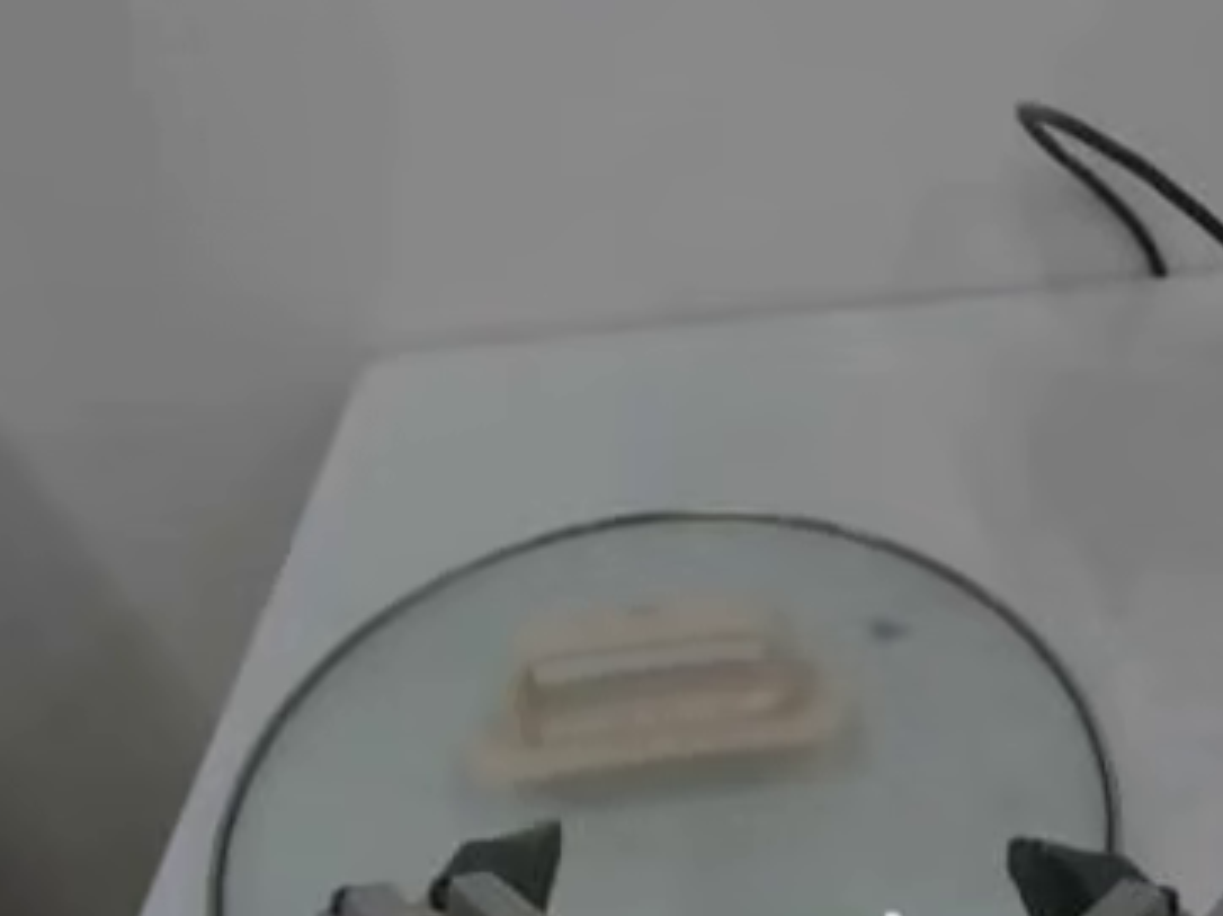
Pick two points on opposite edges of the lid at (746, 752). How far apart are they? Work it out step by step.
True span ≈ 28.2 cm
Edges: (210, 891), (1061, 671)
Apparent span = √((1061 − 210)² + (891 − 671)²) = 879 px
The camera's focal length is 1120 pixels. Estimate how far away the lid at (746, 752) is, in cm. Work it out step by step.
Depth = focal length × true span / apparent span = 1120 × 28.2 / 879 = 35.9 cm
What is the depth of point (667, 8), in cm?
52.3
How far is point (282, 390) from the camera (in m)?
0.613
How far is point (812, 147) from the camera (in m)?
0.571
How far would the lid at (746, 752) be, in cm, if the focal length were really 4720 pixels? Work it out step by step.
Depth = focal length × true span / apparent span = 4720 × 28.2 / 879 = 151.4 cm
